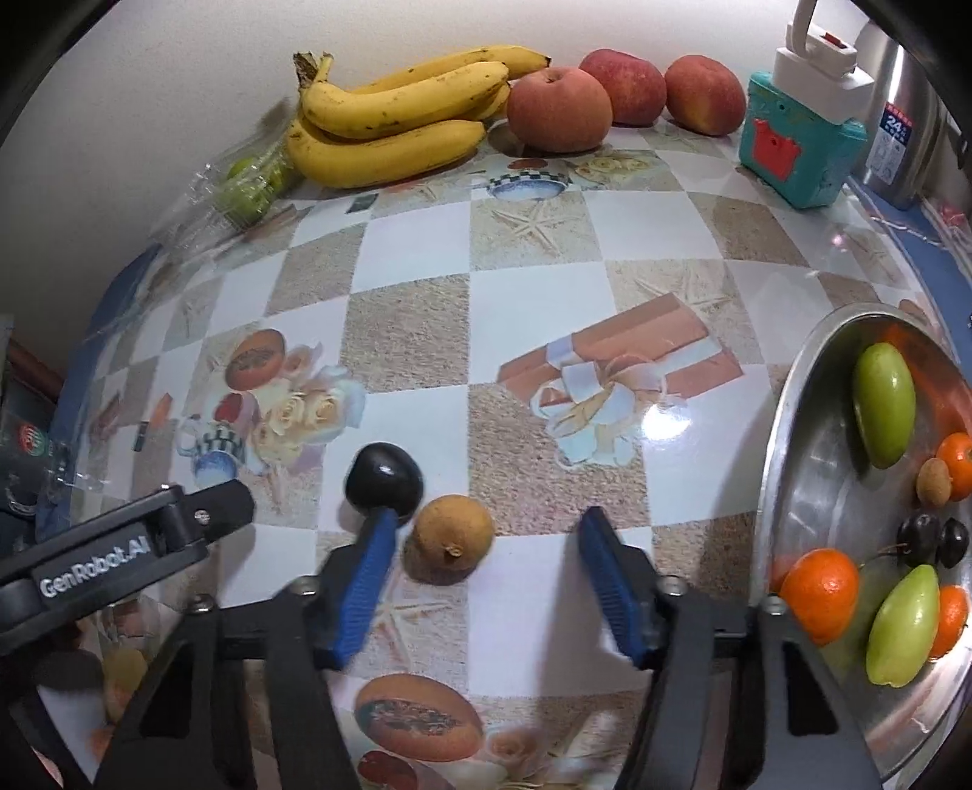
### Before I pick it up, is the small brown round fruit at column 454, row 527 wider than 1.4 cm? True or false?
True.

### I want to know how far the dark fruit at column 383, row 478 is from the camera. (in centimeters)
12 cm.

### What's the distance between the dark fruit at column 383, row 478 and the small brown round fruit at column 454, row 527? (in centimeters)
3 cm.

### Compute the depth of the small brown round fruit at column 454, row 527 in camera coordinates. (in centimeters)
11 cm.

